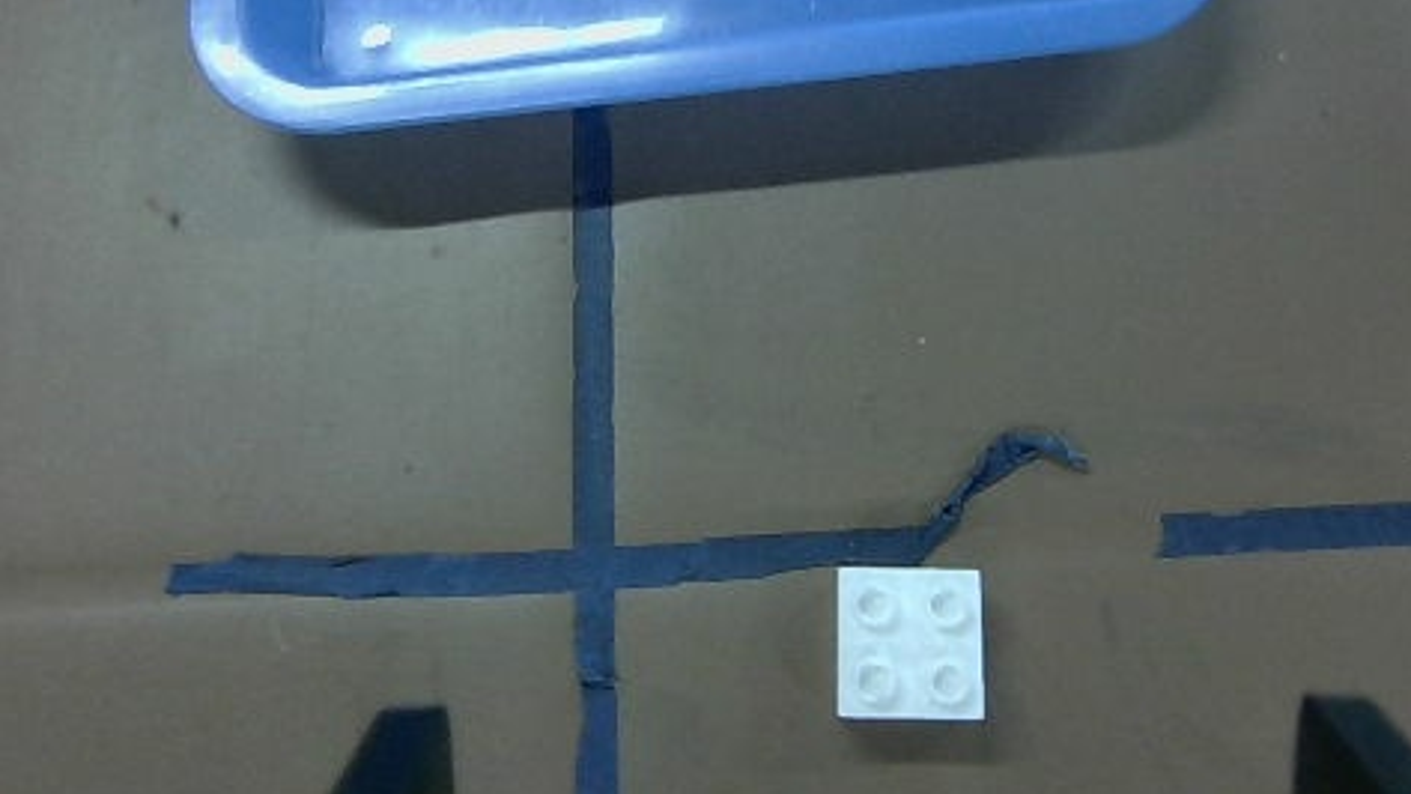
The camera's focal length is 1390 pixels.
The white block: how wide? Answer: Best guess: 31 mm.
